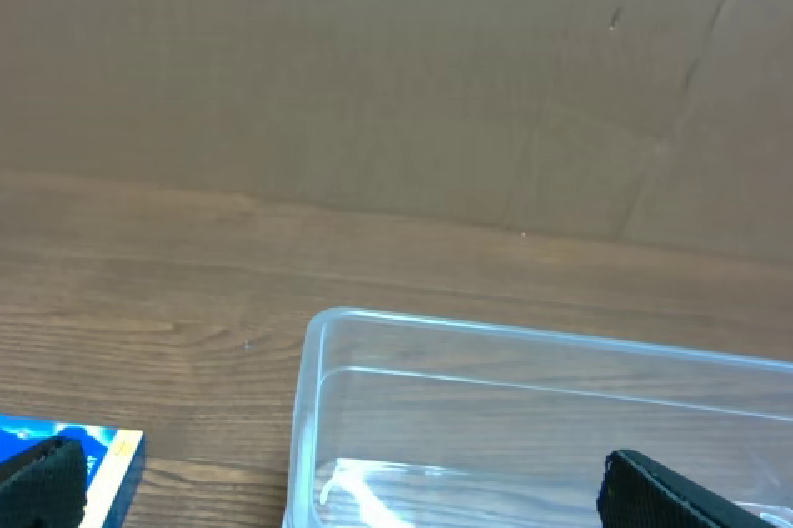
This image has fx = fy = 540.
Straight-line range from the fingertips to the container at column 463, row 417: 21.8 cm.
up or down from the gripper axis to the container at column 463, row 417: Down.
